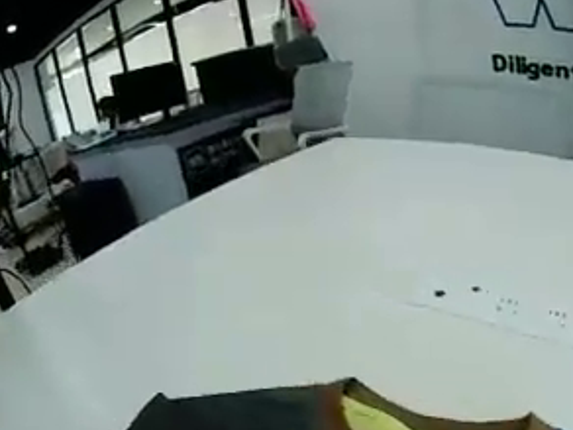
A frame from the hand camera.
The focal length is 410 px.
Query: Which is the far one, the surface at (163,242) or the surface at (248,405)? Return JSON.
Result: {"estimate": "surface at (163,242)"}
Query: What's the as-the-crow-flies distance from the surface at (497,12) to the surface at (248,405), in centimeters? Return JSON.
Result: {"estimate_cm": 251.9}
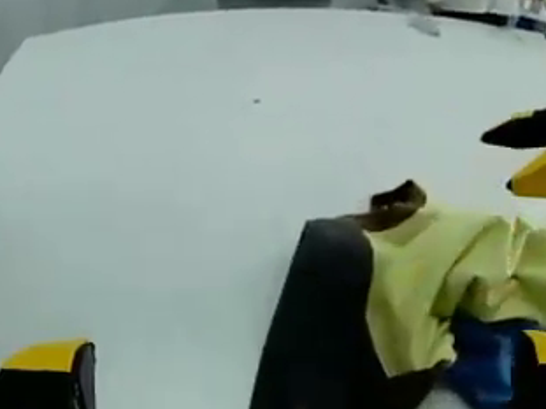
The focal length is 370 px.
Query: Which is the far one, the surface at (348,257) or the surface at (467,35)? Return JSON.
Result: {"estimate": "surface at (467,35)"}
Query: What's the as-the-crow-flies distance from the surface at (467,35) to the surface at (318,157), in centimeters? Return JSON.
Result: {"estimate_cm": 100.6}
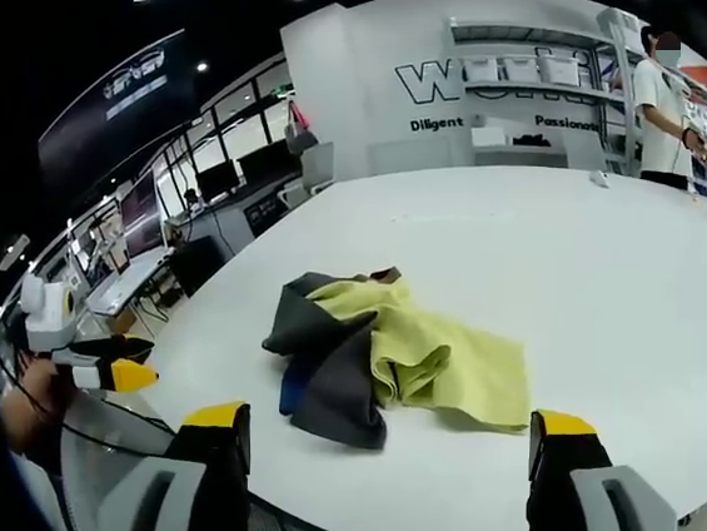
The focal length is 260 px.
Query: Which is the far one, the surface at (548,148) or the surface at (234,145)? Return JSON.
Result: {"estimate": "surface at (234,145)"}
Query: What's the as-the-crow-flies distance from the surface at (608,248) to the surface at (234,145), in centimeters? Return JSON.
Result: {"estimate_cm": 476.6}
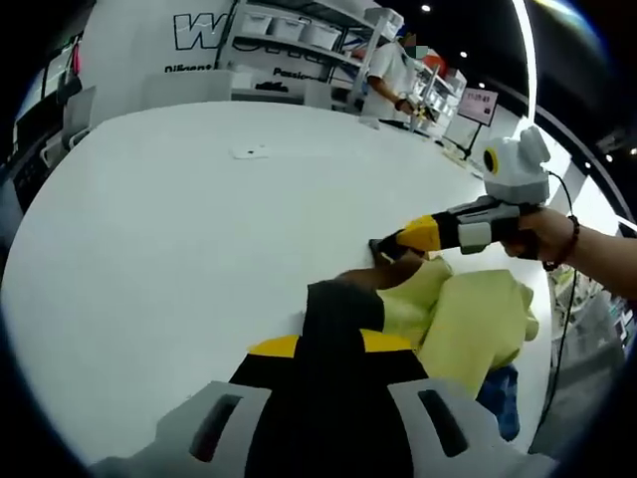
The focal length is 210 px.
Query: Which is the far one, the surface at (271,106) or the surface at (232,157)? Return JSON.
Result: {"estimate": "surface at (271,106)"}
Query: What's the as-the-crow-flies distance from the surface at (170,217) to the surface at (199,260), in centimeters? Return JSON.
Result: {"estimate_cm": 6.8}
